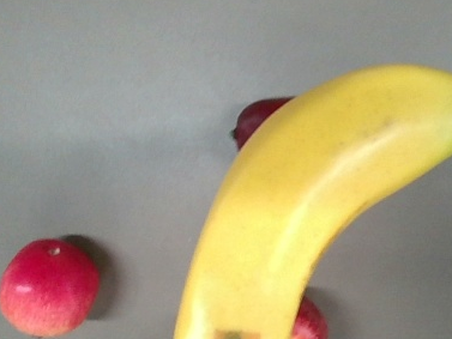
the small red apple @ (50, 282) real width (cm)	7.0
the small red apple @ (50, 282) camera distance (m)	0.361
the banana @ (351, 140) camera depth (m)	0.120
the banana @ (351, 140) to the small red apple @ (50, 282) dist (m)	0.309
